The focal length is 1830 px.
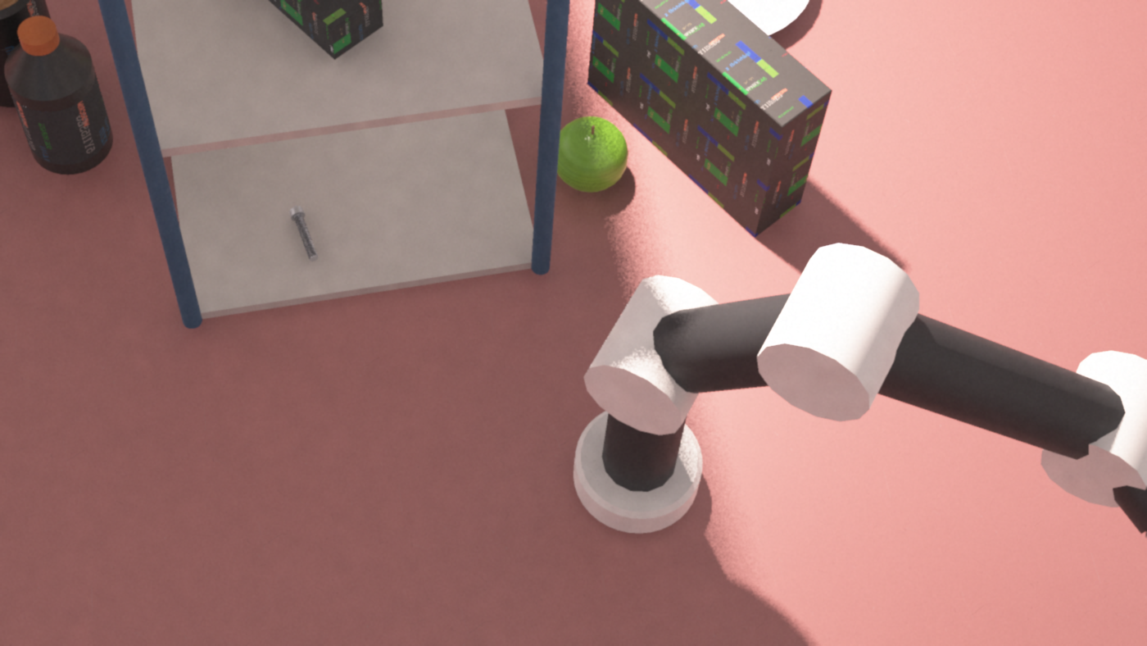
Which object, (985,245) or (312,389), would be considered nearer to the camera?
(312,389)

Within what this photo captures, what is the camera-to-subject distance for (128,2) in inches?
65.12

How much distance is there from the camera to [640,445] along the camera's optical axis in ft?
4.357

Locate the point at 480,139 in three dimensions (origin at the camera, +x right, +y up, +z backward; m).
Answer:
(-0.081, 0.159, -1.586)

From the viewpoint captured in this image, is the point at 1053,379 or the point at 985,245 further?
the point at 985,245

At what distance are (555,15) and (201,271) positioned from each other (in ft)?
1.405

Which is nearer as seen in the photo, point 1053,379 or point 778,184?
point 1053,379

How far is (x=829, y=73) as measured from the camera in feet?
5.428

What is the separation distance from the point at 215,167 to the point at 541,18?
13.04 inches

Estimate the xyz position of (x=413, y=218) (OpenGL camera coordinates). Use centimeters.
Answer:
(-13.5, 8.8, -154.1)

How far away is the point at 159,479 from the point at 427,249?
29.2 centimetres

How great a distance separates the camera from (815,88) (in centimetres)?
144.2

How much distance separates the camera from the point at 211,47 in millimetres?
1336

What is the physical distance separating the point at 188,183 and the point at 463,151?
0.235m

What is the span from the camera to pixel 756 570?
140.6 cm

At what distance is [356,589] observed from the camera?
1381mm

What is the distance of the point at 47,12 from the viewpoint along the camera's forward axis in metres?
1.540
